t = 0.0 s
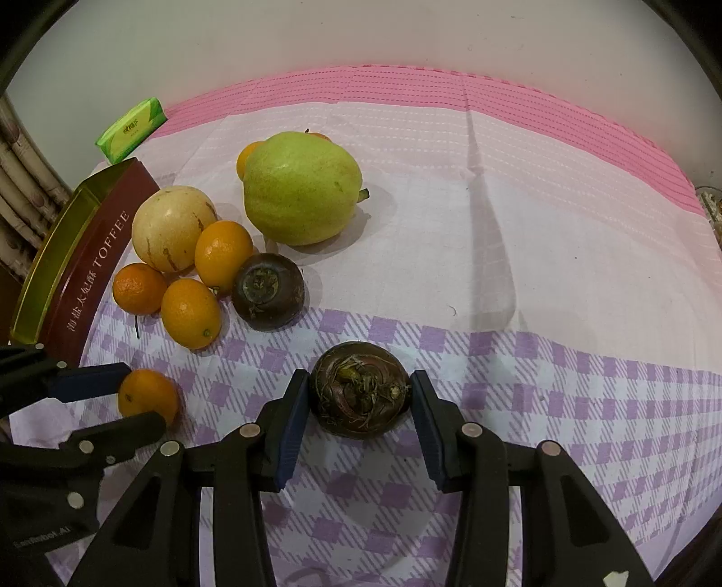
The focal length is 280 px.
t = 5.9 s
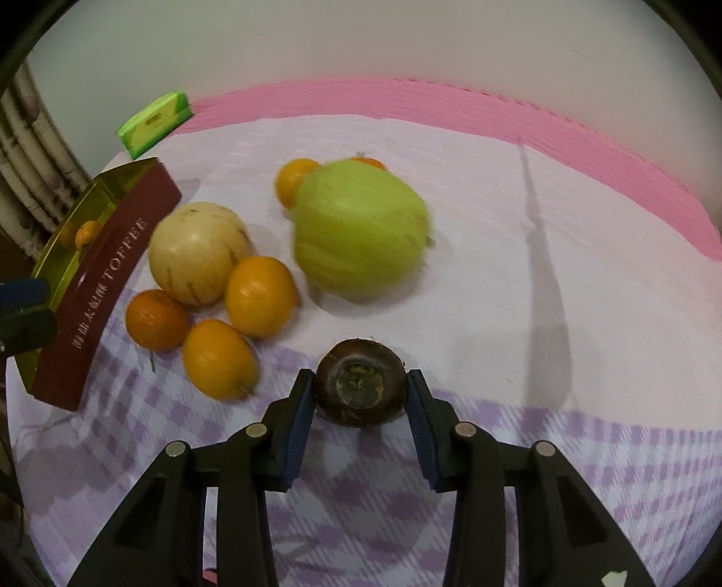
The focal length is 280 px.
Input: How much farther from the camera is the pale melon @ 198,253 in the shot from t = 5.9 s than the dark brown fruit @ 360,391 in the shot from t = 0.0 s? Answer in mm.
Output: 20 mm
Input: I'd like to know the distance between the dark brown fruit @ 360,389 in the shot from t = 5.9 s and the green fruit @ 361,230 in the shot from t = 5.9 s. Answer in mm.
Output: 60 mm
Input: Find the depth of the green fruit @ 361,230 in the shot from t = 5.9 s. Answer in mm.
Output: 100 mm
